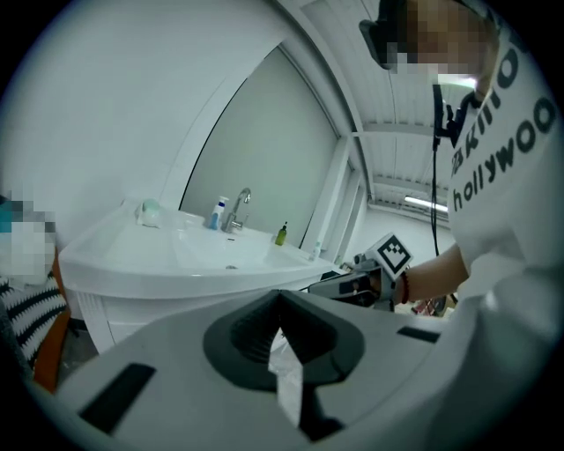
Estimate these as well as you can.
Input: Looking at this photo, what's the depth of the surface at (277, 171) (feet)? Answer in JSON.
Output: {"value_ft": 3.8}
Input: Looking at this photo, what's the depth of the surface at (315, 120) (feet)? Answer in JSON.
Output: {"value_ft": 4.3}
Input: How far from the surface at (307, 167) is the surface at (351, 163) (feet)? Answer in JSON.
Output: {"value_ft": 5.3}
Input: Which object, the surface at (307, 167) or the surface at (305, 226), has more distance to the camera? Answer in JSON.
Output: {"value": "surface at (305, 226)"}
